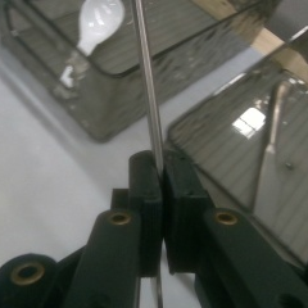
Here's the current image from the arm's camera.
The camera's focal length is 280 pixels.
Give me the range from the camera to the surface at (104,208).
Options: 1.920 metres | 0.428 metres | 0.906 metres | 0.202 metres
0.202 metres
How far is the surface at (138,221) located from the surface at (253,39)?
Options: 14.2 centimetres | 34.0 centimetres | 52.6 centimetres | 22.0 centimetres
34.0 centimetres
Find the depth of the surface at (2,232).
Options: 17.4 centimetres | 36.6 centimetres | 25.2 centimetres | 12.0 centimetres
17.4 centimetres
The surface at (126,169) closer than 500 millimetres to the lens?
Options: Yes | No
Yes
